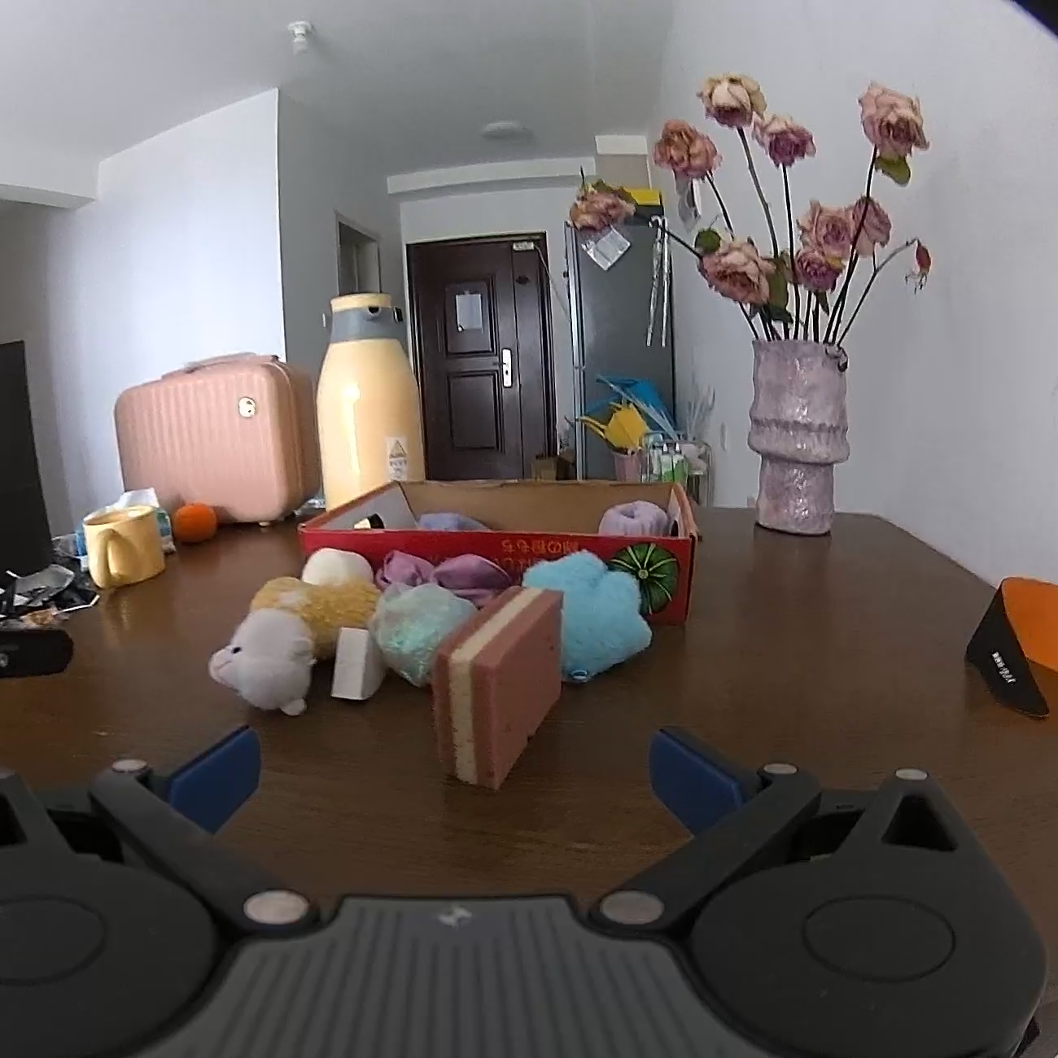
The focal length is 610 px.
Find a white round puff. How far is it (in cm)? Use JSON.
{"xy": [338, 566], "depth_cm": 45.8}
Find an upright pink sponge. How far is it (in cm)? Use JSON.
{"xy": [497, 684], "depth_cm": 26.8}
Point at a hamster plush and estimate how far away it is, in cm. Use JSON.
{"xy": [286, 640], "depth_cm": 35.9}
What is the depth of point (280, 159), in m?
2.51
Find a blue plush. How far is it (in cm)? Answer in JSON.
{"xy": [599, 611], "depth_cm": 37.5}
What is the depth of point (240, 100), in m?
2.37
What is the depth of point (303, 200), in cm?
284.4
